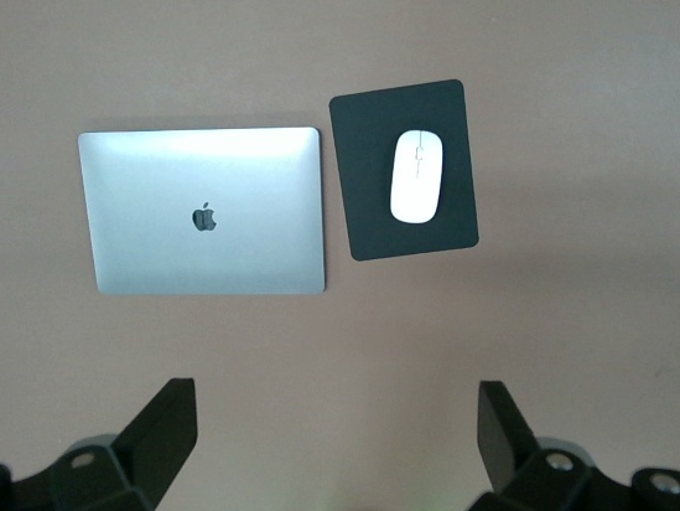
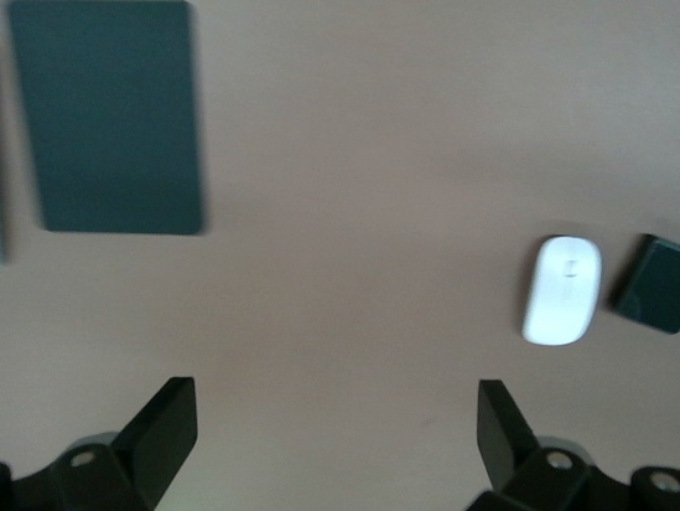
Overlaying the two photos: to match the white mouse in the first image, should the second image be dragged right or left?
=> left
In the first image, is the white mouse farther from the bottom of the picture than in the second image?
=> yes
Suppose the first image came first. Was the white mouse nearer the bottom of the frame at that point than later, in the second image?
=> no
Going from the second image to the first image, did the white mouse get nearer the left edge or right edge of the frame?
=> left edge
